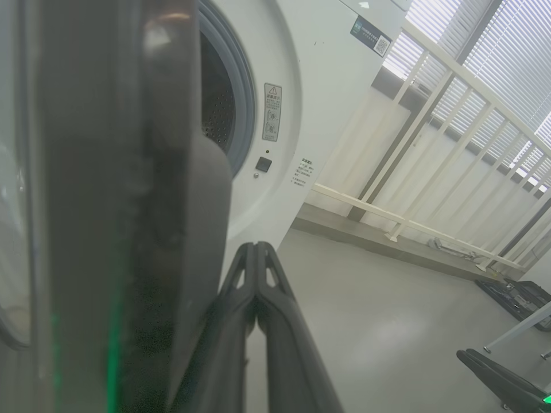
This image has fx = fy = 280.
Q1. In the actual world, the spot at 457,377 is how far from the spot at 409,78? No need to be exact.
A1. 120 centimetres

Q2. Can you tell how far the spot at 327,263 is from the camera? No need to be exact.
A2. 129 centimetres

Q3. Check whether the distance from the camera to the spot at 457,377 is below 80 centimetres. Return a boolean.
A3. false

